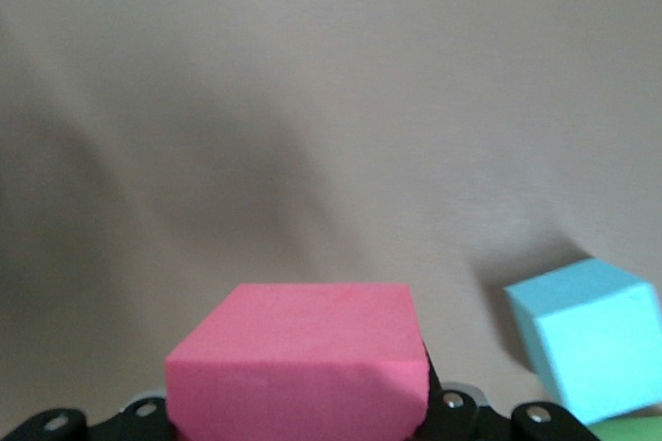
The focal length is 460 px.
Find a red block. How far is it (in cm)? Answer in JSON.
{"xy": [299, 375], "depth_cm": 9.9}
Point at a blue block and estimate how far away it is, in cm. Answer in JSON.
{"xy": [589, 318], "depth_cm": 22.5}
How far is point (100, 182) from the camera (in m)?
0.296
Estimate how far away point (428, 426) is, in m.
0.100
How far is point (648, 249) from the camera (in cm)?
28.1
